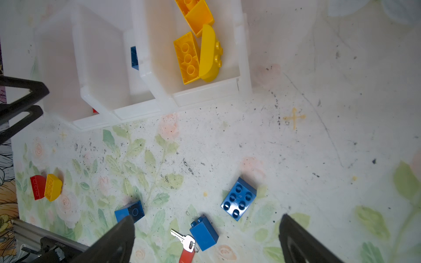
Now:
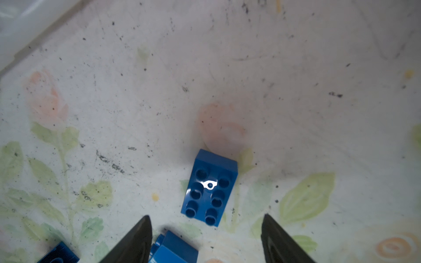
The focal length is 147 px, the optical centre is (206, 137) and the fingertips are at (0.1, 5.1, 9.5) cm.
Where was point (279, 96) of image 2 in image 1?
[286, 165]
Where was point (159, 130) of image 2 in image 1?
[220, 160]
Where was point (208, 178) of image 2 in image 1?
[240, 193]
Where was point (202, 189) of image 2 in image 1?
[235, 197]
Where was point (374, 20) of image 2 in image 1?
[338, 148]
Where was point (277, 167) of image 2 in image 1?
[278, 202]
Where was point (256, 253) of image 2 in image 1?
[253, 251]
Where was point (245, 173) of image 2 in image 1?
[259, 199]
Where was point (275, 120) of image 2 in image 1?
[282, 176]
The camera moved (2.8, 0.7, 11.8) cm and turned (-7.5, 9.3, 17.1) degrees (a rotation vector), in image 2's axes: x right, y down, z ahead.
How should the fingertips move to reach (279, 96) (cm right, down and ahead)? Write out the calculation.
Match in image 1: (286, 165)
Lens distortion: small, but non-square pixels can throw off triangulation
Depth by eye ≈ 10.2 cm
Right of the camera ≈ 5.0 cm
Down from the camera ≈ -2.7 cm
From the fingertips = (right, down, depth) − fingertips = (5.0, -2.7, 10.2) − (0.1, 5.1, 9.5) = (4.9, -7.8, 0.7) cm
Between the fingers? no
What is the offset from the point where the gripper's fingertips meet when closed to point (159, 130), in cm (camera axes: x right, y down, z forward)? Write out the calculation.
Match in image 1: (220, 160)
Lens distortion: small
Without the rotation = (220, 160) rotated by (7.5, -9.3, -17.1) degrees = (200, 139)
Parallax in x = 200 − 159 = 41 px
Pixels from centre = 200 − 206 = -6 px
Depth = (focal length × move right − pixels from centre × move ahead) / parallax = (147 × 2.8 − (-6) × 11.8) / 41 = (411.6 − (-70.8)) / 41 = 482.4 / 41 = 11.8 cm
Right of the camera = (x − centre x) × depth / focal length = (159 − 206) × 11.8 / 147 = -3.8 cm
Down from the camera = (y − centre y) × depth / focal length = (130 − 137) × 11.8 / 147 = -0.6 cm
From the fingertips = (right, down, depth) − fingertips = (-3.8, -0.6, 11.8) − (0.1, 5.1, 9.5) = (-3.9, -5.7, 2.3) cm
Between the fingers? no
